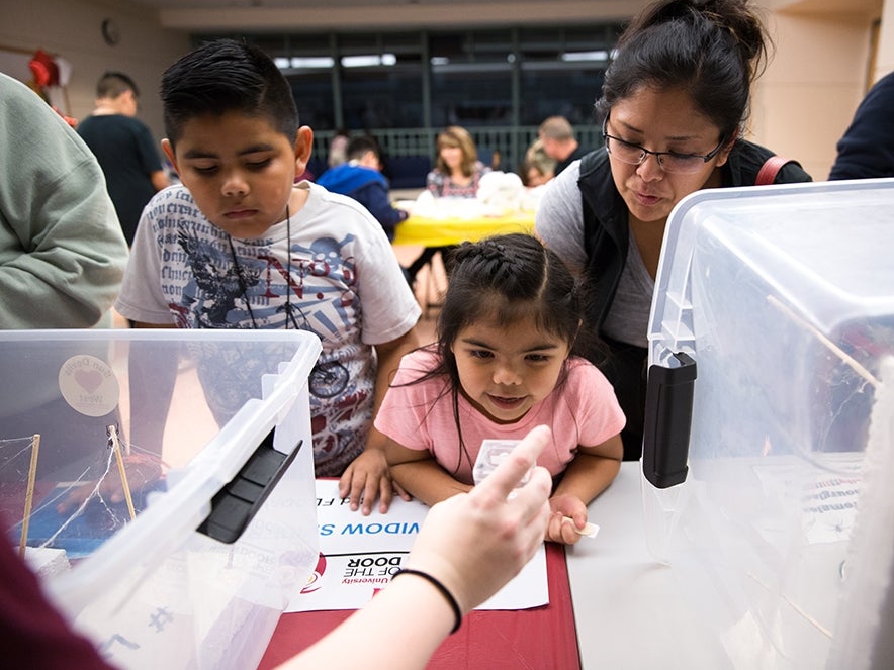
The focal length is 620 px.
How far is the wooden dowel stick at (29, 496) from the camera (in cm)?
67.6
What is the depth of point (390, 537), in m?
0.747
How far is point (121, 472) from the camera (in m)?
0.699
